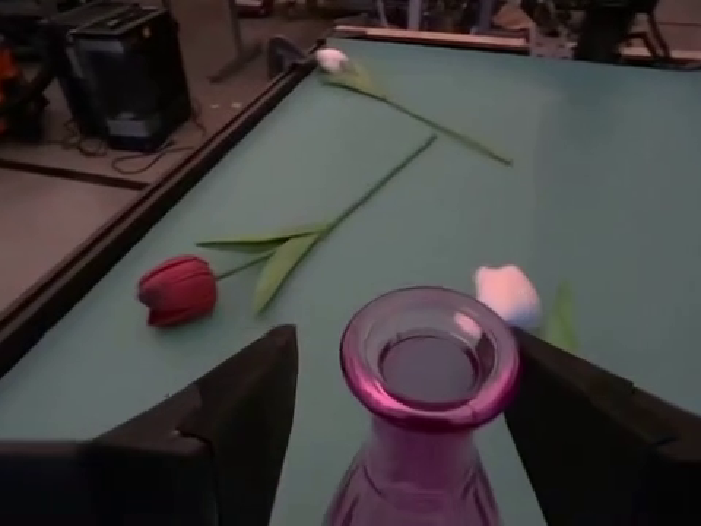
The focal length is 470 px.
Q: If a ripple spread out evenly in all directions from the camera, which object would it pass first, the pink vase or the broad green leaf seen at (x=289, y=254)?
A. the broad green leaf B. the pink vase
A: B
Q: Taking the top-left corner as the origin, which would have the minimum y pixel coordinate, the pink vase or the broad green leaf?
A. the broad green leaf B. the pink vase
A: A
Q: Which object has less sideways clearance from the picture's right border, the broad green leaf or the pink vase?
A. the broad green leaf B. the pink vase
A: B
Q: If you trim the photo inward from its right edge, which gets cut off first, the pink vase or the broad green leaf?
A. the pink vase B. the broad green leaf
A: A
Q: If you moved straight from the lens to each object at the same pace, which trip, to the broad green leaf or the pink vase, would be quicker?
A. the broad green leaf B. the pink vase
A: B
